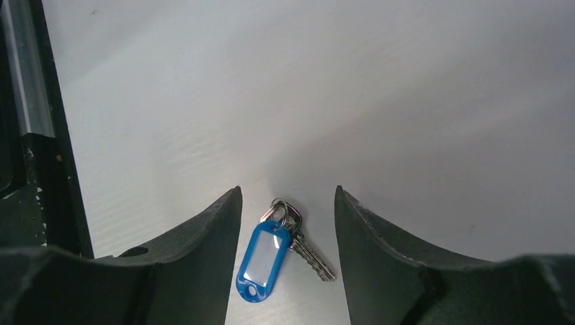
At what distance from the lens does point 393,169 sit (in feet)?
0.53

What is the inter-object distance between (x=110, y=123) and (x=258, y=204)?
0.14 metres

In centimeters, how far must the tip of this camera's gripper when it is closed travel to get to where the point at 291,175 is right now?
2.8

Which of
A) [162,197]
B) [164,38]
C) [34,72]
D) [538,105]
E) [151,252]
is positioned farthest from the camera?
[34,72]

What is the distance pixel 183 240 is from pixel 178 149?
13.0 cm

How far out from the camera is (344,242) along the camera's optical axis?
0.393 feet

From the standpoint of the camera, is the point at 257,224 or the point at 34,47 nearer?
the point at 257,224

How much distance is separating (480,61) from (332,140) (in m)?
0.09

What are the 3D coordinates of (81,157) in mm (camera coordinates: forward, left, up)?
(223, 160, 4)

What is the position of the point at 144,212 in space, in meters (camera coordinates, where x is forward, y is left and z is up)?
(0.200, 0.100, -0.035)

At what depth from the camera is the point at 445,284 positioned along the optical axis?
4.5cm

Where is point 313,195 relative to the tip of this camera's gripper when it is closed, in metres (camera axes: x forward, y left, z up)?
(0.021, -0.015, -0.002)

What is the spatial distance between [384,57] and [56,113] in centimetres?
27.0

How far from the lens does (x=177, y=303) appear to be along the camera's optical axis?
6.4 cm

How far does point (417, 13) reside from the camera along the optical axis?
17.1cm

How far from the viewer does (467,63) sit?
15.9 centimetres

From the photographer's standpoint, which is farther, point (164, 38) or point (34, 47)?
point (34, 47)

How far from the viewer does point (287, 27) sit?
7.58 inches

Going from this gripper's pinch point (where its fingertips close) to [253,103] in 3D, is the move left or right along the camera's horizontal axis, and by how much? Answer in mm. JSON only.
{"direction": "left", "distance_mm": 22}

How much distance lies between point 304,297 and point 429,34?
16.6 centimetres

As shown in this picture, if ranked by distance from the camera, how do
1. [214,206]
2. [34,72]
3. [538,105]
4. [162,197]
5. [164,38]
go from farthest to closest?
1. [34,72]
2. [164,38]
3. [162,197]
4. [538,105]
5. [214,206]

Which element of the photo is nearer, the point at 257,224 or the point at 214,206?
the point at 214,206

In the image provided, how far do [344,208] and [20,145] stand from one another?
27.3cm

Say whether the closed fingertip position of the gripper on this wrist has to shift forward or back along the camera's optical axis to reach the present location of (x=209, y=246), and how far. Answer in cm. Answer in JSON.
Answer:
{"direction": "back", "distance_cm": 6.0}

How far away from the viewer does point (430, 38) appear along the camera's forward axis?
166 millimetres

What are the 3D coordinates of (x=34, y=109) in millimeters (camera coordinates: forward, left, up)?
(247, 219, 46)

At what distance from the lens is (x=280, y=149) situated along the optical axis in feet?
0.59
